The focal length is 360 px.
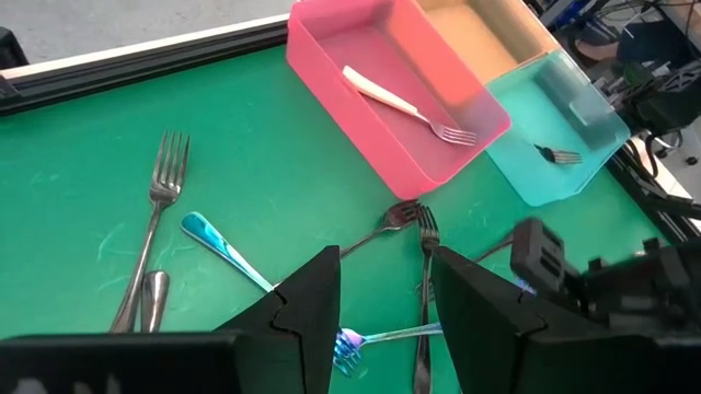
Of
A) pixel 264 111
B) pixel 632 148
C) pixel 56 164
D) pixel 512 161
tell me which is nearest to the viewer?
pixel 56 164

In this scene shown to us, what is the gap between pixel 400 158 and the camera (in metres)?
0.370

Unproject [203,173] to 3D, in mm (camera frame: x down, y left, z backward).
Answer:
(-26, 144, -338)

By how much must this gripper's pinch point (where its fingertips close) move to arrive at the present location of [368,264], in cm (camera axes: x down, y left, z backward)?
(4.7, -0.5, -25.8)

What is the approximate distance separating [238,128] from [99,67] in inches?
5.17

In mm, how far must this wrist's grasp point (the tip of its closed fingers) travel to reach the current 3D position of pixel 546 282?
194

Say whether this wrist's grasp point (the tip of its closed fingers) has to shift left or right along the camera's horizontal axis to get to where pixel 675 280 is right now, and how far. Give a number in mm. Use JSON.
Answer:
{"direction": "right", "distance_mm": 199}

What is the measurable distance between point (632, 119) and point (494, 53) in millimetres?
256

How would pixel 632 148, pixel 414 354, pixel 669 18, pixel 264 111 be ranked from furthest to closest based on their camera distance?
pixel 669 18 → pixel 632 148 → pixel 264 111 → pixel 414 354

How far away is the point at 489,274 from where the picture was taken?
0.275 feet

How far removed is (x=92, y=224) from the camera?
11.19 inches

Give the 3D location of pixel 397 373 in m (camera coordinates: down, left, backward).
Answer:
(0.164, -0.041, -0.333)

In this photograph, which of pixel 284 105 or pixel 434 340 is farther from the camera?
pixel 284 105

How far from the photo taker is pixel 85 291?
0.265 m

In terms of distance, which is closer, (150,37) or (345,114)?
(345,114)

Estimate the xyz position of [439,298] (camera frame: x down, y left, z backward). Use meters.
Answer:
(0.027, -0.023, -0.097)

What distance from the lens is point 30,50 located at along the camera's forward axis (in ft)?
3.728

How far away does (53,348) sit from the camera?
1.39 inches

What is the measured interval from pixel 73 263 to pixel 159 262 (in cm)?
5.8

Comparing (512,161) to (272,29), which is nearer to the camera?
(272,29)

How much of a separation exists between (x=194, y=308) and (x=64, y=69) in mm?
238

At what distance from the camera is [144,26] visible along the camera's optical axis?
1.332 m

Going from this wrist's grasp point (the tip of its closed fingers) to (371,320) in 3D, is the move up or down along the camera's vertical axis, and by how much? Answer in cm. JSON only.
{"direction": "down", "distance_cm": 9.7}

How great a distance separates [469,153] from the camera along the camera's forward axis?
0.471 meters

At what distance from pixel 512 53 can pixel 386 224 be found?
0.485m

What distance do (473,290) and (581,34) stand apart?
281.6 centimetres

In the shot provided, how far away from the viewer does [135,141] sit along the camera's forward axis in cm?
32.4
